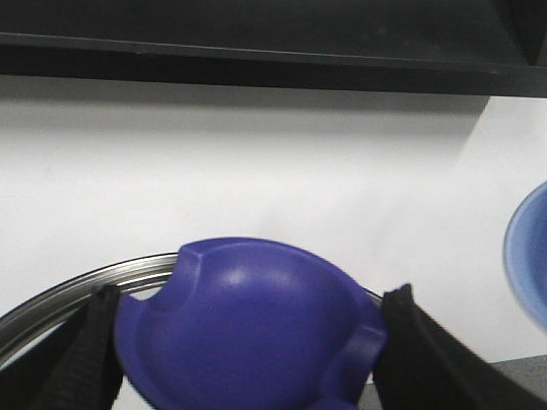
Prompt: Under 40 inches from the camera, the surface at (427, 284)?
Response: Yes

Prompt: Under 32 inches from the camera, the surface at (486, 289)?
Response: Yes

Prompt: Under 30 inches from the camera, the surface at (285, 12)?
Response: Yes

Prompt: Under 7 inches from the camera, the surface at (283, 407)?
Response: Yes

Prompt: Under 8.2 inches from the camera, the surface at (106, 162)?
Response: No

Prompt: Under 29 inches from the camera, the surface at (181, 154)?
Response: Yes

